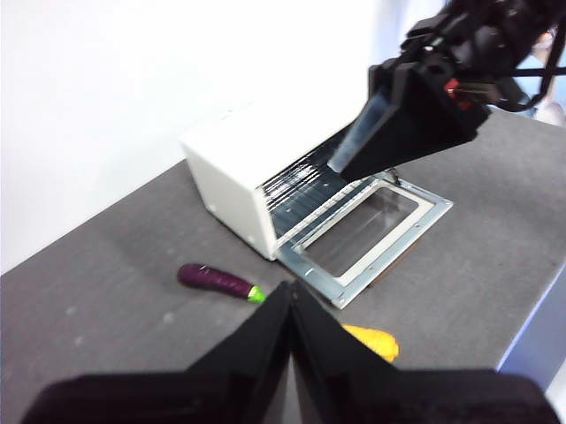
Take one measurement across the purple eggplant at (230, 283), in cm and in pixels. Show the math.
Actual size ~ 15.0 cm
Edges: (178, 271), (261, 291)
Apparent size = sqrt((261 - 178)**2 + (291 - 271)**2) = 85 px
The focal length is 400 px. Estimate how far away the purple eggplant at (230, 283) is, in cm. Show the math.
Depth = focal length * actual size / apparent size = 400 * 15.0 / 85 = 70.6 cm
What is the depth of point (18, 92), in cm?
66.5
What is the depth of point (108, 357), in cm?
63.3
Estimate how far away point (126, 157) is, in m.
0.864
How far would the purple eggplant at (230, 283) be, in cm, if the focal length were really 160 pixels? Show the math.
Depth = focal length * actual size / apparent size = 160 * 15.0 / 85 = 28.2 cm
